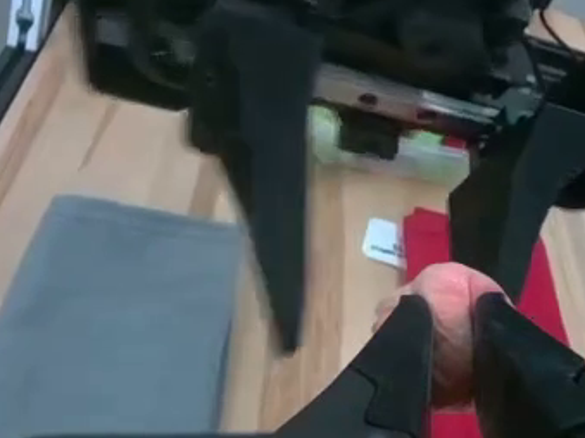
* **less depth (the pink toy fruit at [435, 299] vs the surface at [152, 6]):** the pink toy fruit at [435, 299]
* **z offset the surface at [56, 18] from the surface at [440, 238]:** 7.0 centimetres
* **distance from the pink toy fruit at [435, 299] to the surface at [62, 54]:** 41.9 centimetres
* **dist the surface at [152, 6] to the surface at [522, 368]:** 12.9 centimetres
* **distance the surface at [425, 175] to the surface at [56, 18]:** 31.1 centimetres
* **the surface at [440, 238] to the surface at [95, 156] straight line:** 24.3 centimetres
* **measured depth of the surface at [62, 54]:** 44.6 centimetres
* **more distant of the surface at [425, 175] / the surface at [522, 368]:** the surface at [425, 175]
